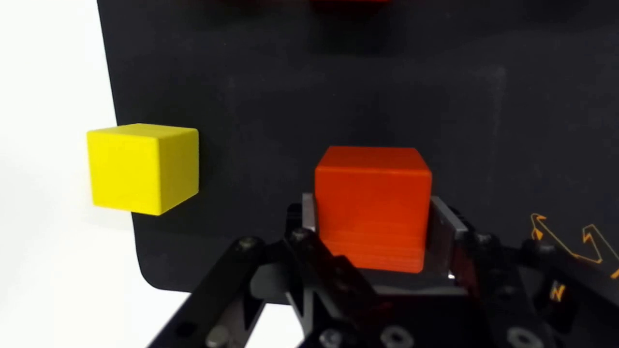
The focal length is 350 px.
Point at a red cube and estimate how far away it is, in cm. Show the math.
Position in the image: (373, 218)
Endpoints: (317, 205), (428, 211)
Apparent size = sqrt((428 - 317)^2 + (211 - 205)^2) = 111 px
True size ≈ 5.0 cm
Depth = focal length * true size / apparent size = 350 * 5.0 / 111 = 15.8 cm
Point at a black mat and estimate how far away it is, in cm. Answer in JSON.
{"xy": [281, 106], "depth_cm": 24.1}
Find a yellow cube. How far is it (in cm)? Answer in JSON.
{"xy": [125, 168], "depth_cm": 21.5}
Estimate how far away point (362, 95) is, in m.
0.229
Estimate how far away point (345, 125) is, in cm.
23.6
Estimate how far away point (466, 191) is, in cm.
23.3
